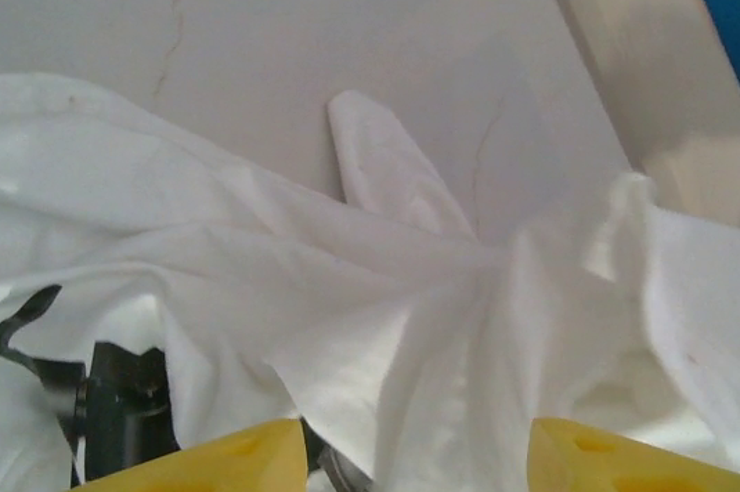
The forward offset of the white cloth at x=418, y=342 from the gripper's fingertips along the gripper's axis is 0.11m.
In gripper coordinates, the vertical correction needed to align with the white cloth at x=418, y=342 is 0.06m down.
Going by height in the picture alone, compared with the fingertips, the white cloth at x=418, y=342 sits higher.
